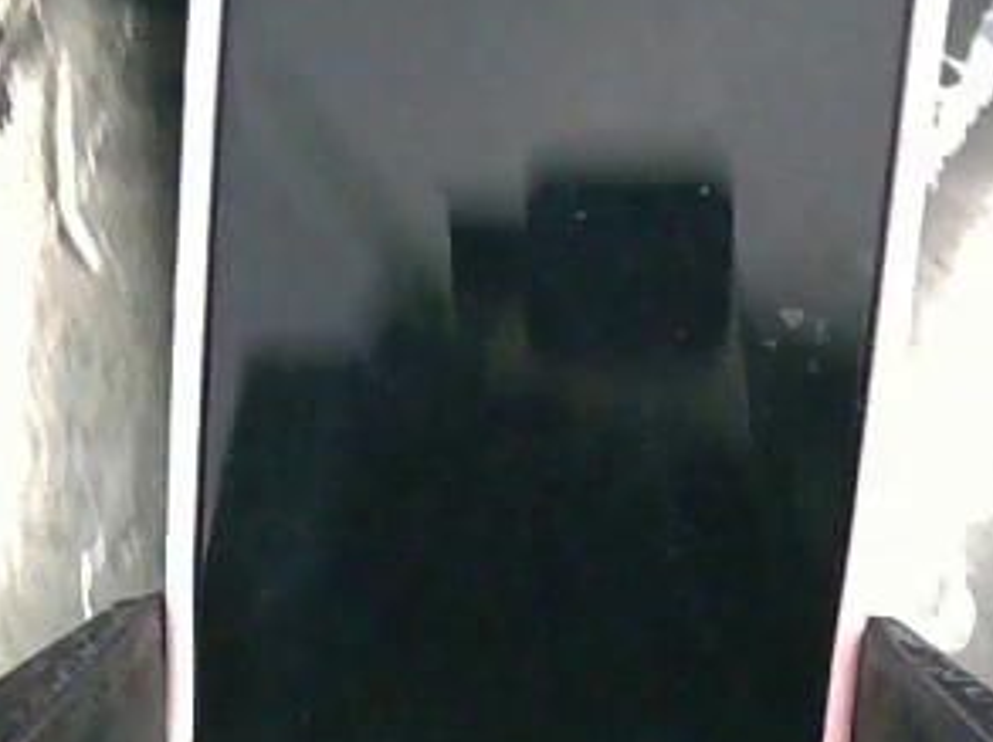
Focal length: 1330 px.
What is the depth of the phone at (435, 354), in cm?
13.7
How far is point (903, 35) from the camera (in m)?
0.130
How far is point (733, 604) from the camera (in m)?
0.139
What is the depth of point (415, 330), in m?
0.134
